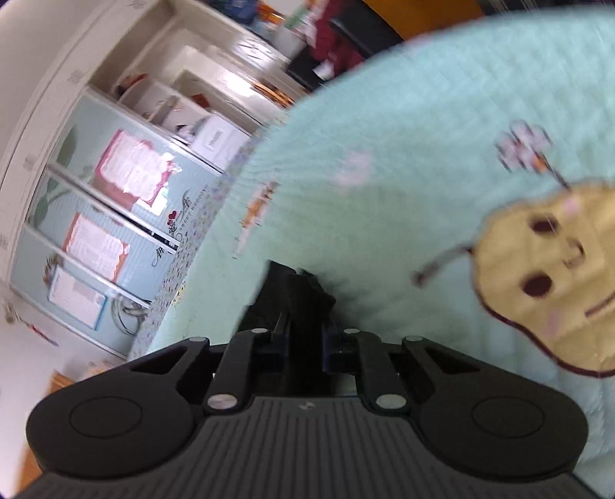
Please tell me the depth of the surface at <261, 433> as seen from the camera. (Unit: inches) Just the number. 1.9
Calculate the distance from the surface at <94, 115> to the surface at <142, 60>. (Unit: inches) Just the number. 36.0
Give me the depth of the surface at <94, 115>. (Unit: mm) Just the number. 1699
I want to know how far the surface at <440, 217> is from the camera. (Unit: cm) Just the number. 14.2
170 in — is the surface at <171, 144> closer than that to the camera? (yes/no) yes
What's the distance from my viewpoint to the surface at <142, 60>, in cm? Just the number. 208.5
